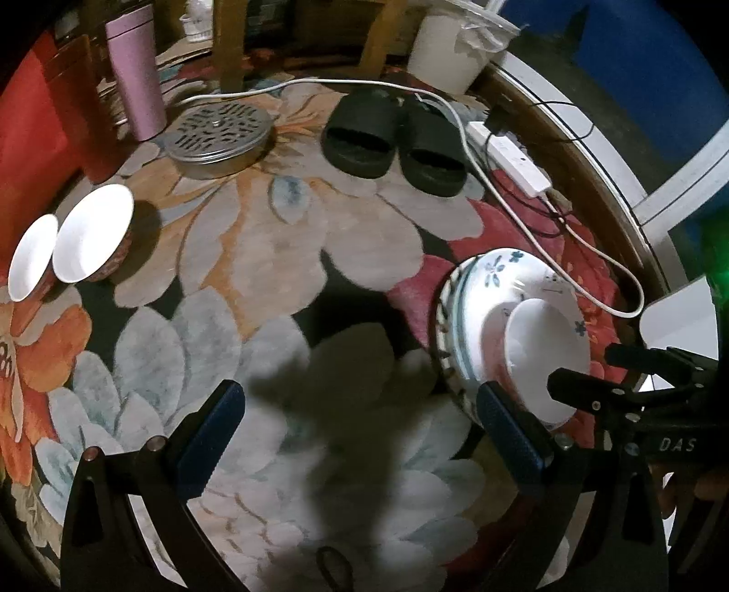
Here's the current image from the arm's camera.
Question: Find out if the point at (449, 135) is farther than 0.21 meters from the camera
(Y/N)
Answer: Y

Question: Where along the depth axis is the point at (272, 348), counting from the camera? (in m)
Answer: About 0.225 meters from the camera.

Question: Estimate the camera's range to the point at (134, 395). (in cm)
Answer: That's 17.6 centimeters.

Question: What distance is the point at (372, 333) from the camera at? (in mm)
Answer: I'd estimate 251 millimeters.

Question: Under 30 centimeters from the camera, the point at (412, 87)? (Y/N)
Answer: N

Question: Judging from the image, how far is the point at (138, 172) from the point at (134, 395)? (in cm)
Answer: Roughly 27.9 centimeters.

